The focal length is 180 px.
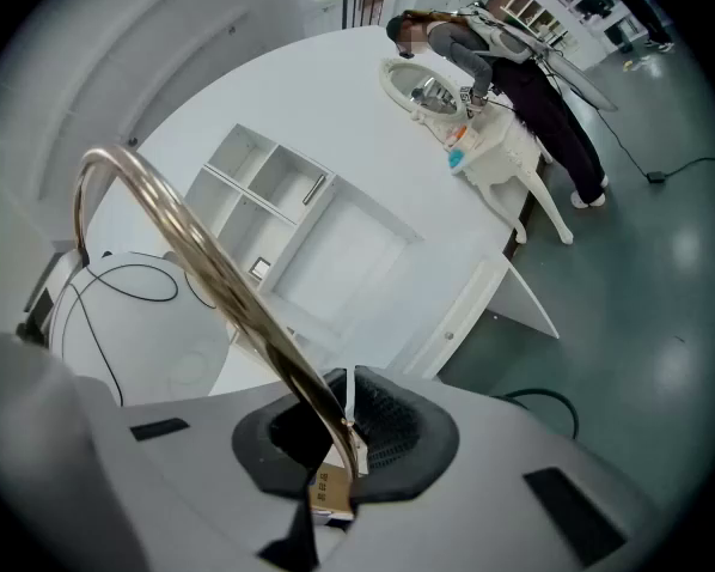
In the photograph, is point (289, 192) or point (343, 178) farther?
point (289, 192)

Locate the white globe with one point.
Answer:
(140,322)

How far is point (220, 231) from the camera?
2.333 ft

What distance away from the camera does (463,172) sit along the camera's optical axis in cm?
100.8

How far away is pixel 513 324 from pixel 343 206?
126.5 cm

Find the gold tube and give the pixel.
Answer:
(230,305)

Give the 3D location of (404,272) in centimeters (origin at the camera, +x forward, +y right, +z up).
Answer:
(82.7, 22.1, 6.4)

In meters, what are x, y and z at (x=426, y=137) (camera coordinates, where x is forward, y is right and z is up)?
(0.946, 0.463, 0.985)

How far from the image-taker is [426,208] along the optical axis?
3.301 feet

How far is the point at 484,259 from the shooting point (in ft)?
1.522

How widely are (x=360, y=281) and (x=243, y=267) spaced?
711 millimetres

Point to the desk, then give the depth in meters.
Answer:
[367,251], 1.029 meters

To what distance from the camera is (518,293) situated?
2.001 feet

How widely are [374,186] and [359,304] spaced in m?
0.704

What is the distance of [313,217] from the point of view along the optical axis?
2.848 feet

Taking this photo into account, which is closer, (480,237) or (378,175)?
(480,237)

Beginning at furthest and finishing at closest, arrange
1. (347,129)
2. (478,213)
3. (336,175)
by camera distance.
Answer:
(478,213) → (347,129) → (336,175)

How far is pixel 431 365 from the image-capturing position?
0.499 metres

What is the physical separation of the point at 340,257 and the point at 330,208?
29.0 centimetres

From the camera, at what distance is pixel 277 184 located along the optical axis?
908 millimetres
